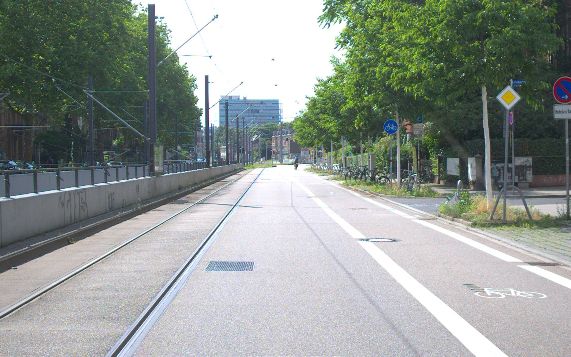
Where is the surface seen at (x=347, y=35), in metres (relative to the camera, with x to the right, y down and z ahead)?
(3.32, -7.20, 53.14)

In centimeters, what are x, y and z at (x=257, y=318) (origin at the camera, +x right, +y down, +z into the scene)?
(-24, 136, 977)

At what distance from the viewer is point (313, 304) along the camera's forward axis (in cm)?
1082

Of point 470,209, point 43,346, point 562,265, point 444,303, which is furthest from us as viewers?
point 470,209

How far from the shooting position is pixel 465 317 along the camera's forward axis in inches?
389

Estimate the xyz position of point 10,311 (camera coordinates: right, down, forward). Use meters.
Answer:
(-2.76, 1.37, 10.32)

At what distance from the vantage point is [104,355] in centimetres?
788

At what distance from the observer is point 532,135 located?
42448mm

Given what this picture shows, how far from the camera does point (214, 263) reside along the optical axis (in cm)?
1478

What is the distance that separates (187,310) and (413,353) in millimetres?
2982

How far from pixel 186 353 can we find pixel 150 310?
2.40m

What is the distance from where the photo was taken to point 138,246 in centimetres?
1770

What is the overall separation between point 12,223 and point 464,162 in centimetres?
3394

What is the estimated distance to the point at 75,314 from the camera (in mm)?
9901

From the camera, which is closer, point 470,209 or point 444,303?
point 444,303

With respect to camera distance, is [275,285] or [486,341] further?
[275,285]

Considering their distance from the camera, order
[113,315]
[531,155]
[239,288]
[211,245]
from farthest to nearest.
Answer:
[531,155], [211,245], [239,288], [113,315]

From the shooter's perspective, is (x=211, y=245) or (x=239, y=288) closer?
(x=239, y=288)

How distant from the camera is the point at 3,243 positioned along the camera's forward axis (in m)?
15.5

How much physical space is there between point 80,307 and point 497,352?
14.7ft

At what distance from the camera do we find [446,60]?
2451cm

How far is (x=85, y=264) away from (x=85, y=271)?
1021mm

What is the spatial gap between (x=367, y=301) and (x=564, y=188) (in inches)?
1224
